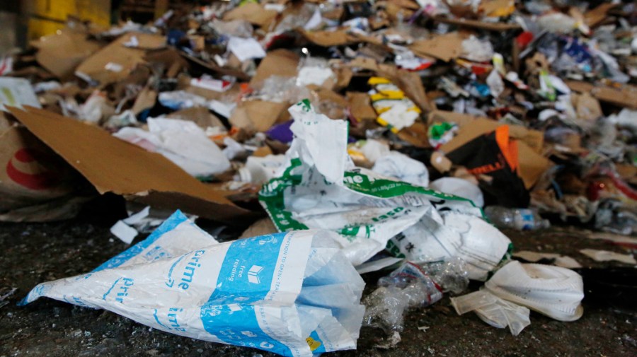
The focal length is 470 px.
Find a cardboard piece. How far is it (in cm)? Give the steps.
Position in the image: (126, 167)
Edge pixels: (11, 112), (245, 215)
Size in pixels = sqrt((245 - 11)^2 + (215 - 112)^2) = 256 px
Actual size: about 41.3 cm
Distance from the camera = focal length * actual size / size in pixels = 470 * 41.3 / 256 = 75.8 cm
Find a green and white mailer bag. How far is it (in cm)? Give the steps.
Position in the image: (374, 204)
Edge pixels: (287, 166), (501, 259)
Size in pixels = sqrt((501 - 287)^2 + (259 - 166)^2) = 233 px
Actual size: about 37.0 cm
Distance from the camera = focal length * actual size / size in pixels = 470 * 37.0 / 233 = 74.6 cm
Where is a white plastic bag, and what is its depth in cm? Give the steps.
Position in the image: (180, 145)
Edge pixels: (123, 128), (229, 165)
Size in pixels = sqrt((229 - 123)^2 + (165 - 128)^2) = 112 px
Actual size: about 24.9 cm
Distance from the camera = focal length * actual size / size in pixels = 470 * 24.9 / 112 = 104.5 cm
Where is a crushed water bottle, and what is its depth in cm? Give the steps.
Position in the image: (400, 297)
Edge pixels: (363, 323), (429, 276)
Size in pixels = sqrt((429 - 363)^2 + (323 - 276)^2) = 81 px
Actual size: about 11.3 cm
Distance from the camera = focal length * actual size / size in pixels = 470 * 11.3 / 81 = 65.6 cm
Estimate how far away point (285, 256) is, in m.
0.511
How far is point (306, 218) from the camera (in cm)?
76.7
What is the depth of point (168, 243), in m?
0.642
